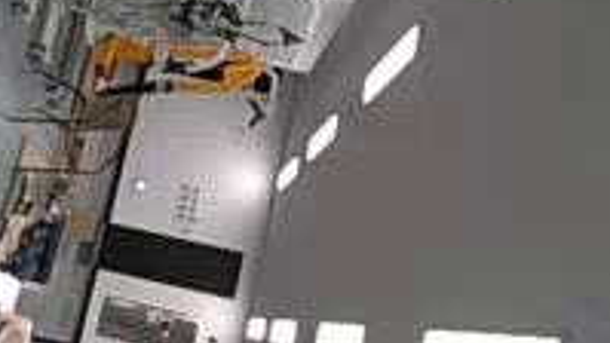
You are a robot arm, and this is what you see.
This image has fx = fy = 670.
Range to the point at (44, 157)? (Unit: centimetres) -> Estimated at 503cm.
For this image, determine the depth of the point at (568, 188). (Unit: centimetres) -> 291cm or so.
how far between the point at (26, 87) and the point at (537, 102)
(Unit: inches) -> Best guess: 117in.
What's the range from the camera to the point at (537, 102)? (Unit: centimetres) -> Somewhere near 336cm.
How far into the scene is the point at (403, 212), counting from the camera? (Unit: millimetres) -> The camera is 4821mm from the point at (403, 212).
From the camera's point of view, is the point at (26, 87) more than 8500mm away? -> No
